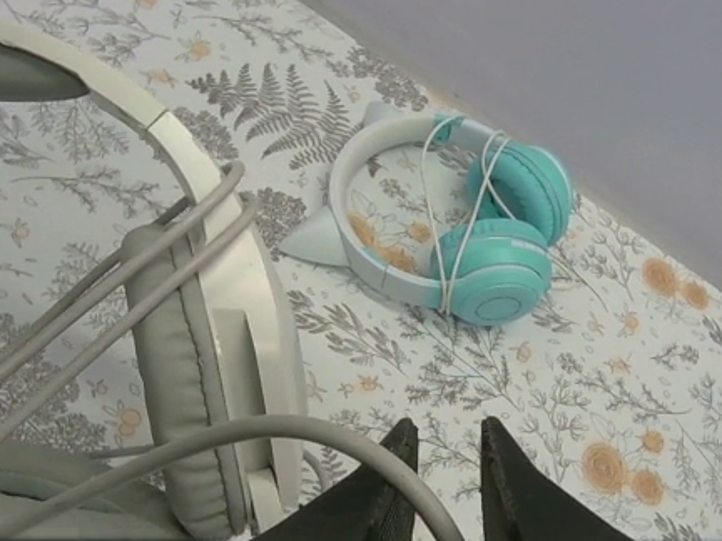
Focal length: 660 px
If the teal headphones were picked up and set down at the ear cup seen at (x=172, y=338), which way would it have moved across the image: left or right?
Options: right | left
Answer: left
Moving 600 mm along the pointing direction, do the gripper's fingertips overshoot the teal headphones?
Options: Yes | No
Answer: Yes
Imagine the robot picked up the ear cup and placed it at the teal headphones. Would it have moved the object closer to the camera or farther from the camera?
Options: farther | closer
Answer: farther
